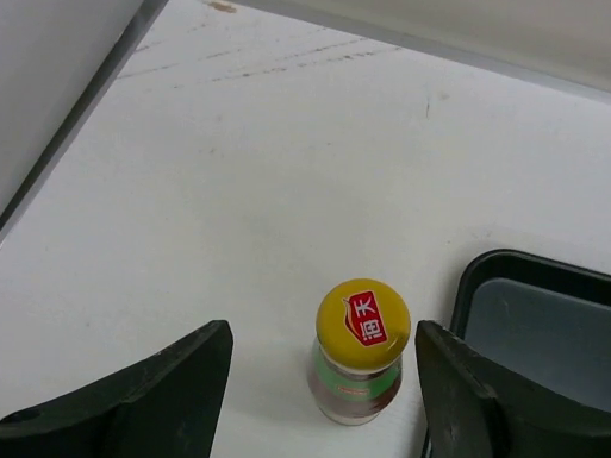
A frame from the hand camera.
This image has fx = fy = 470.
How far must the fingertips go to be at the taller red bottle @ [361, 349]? 0.7in
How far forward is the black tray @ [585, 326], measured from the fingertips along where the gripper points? 4.6in
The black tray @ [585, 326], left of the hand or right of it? Right
